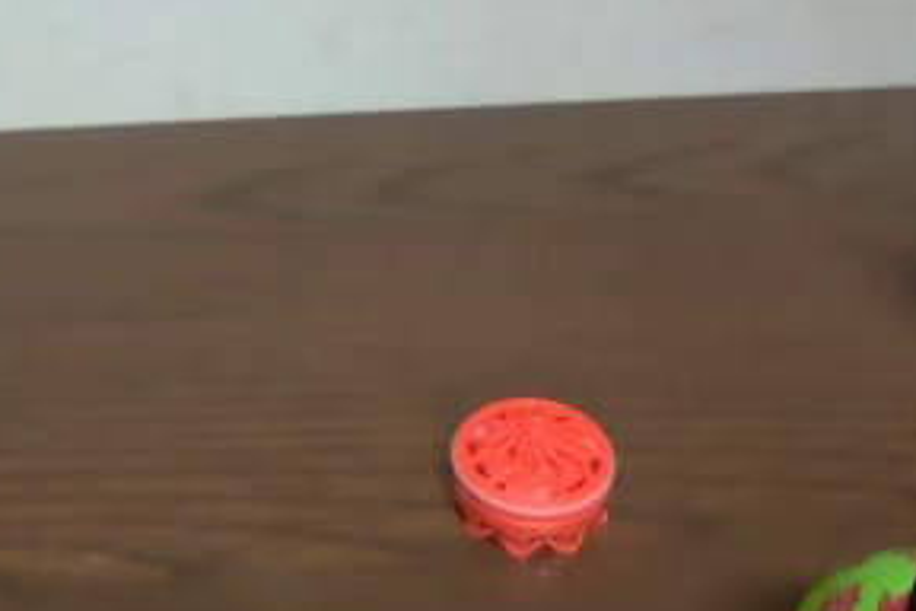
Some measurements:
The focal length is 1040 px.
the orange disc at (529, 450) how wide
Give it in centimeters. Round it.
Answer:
5
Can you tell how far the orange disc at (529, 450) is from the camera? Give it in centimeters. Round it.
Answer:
33
